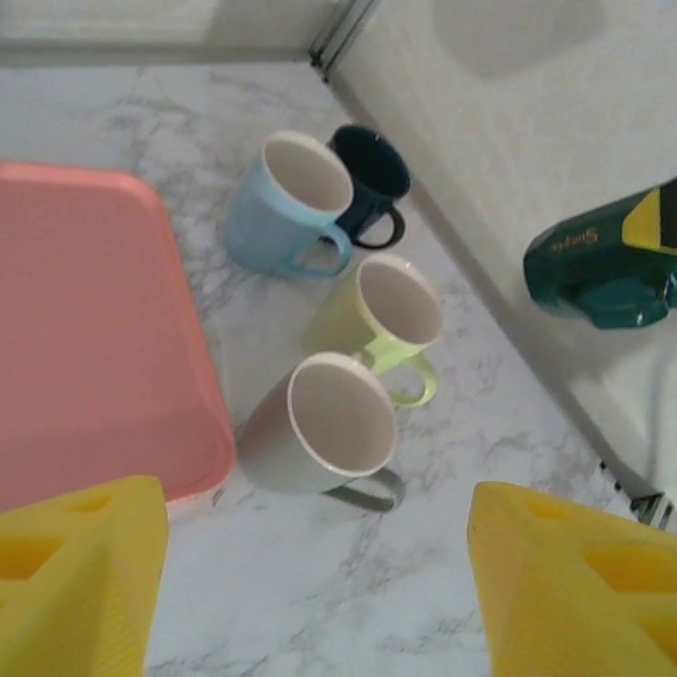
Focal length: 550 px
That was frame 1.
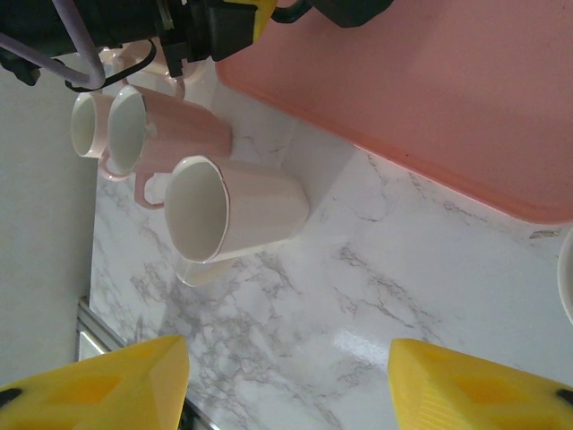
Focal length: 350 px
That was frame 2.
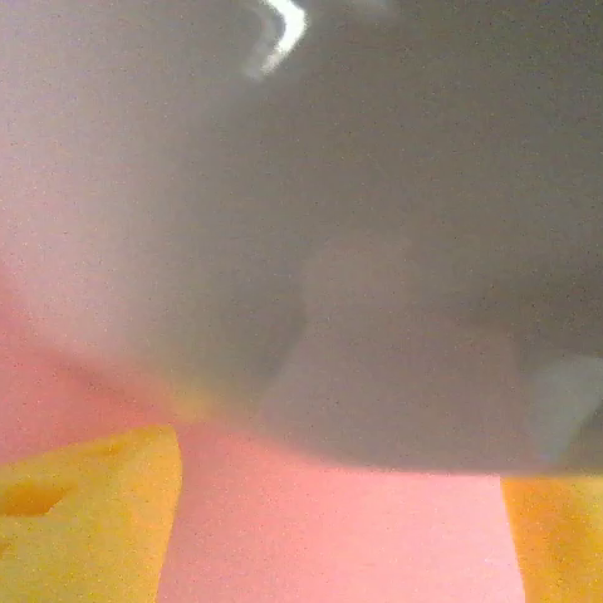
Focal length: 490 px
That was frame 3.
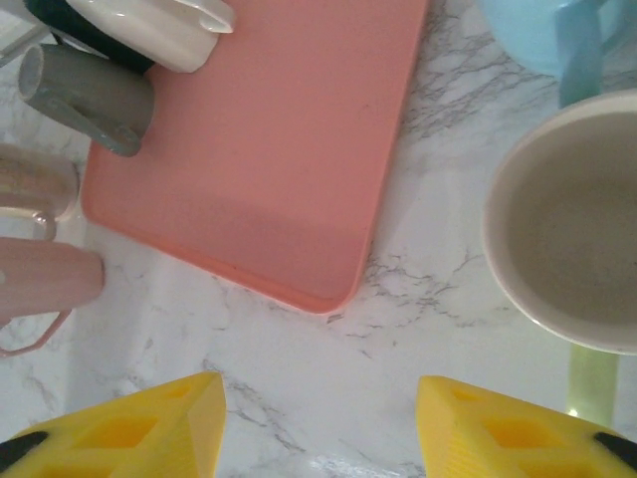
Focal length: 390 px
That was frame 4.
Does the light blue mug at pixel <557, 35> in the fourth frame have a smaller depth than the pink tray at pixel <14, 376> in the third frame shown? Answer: No.
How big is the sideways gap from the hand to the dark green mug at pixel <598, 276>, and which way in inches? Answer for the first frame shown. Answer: Right 7.3 inches.
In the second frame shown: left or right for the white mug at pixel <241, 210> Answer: Left.
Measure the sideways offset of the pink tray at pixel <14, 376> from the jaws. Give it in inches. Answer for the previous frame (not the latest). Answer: Left 2.4 inches.
